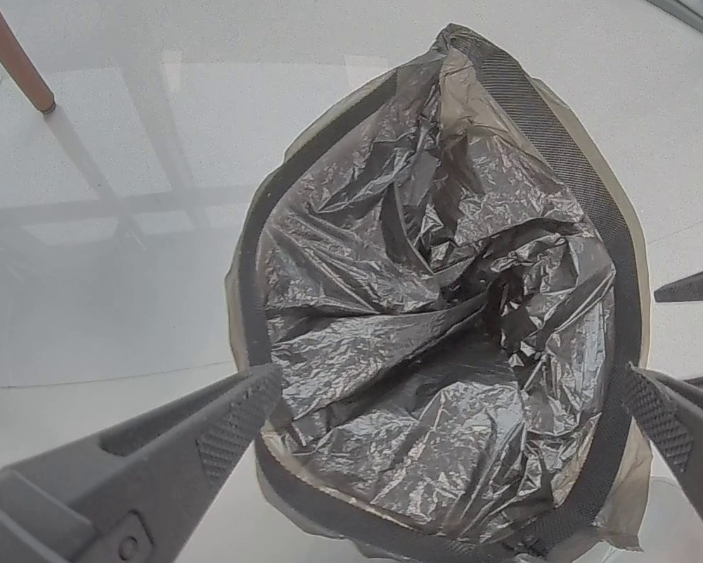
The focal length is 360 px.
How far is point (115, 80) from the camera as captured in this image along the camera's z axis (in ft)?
1.267

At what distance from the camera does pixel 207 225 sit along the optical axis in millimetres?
396

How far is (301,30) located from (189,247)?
341mm

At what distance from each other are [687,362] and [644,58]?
2.906ft

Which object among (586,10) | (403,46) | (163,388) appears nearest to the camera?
(163,388)

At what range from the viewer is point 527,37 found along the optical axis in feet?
1.890

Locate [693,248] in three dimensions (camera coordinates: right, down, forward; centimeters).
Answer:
(75.4, -3.1, 58.9)

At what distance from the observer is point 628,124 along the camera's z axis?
0.608 meters

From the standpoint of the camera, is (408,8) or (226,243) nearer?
(226,243)

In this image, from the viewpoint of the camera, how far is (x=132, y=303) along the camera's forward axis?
36.9 centimetres

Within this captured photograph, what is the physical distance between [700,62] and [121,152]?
1.906m

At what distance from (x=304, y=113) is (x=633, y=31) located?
1.117 meters

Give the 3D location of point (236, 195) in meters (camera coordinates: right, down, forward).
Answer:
(-0.132, -0.092, 0.407)

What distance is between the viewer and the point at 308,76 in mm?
446

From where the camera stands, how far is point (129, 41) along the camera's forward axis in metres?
0.394

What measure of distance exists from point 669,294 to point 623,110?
739mm

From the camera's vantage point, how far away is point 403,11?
506mm

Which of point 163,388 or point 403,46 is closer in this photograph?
point 163,388

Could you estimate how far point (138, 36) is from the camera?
398 millimetres

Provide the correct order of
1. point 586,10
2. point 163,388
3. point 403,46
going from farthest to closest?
point 586,10, point 403,46, point 163,388

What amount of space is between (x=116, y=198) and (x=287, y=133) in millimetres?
212

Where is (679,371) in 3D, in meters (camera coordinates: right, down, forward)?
(0.577, 0.205, 0.503)
